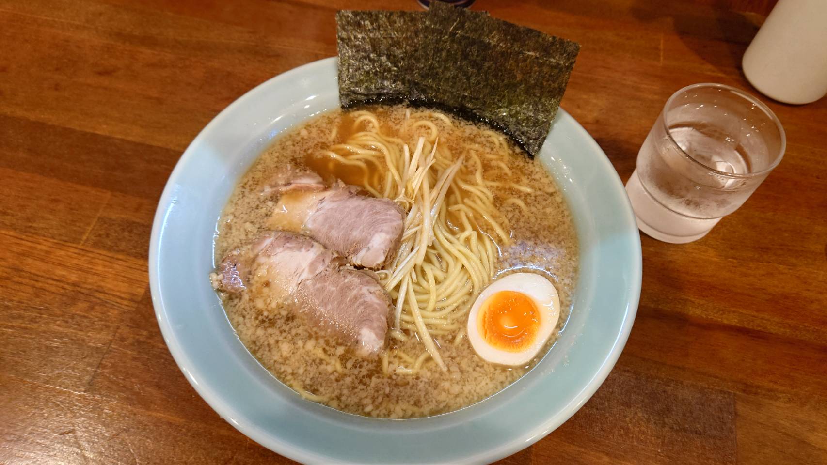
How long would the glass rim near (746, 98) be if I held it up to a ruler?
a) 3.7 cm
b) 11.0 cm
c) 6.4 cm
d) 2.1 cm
c
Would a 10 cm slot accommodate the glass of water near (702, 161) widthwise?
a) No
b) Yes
b
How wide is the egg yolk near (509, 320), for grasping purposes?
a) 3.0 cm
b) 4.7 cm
a
